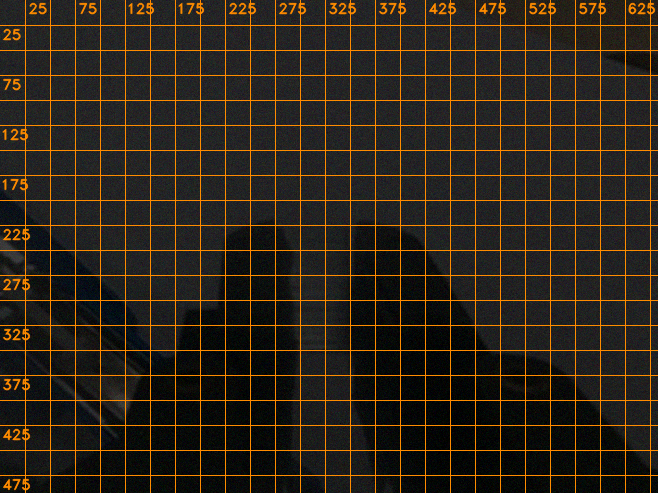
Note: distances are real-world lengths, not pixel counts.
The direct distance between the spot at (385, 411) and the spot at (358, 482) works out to 10.4 centimeters.
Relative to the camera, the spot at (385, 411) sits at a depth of 8.2 centimeters.
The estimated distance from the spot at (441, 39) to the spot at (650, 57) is 10.3 centimeters.
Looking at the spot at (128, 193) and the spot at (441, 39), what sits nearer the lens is the spot at (128, 193).
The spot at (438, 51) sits 28.7 centimeters from the camera.
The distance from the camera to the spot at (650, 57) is 31.6 centimeters.
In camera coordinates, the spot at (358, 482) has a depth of 17.6 centimeters.
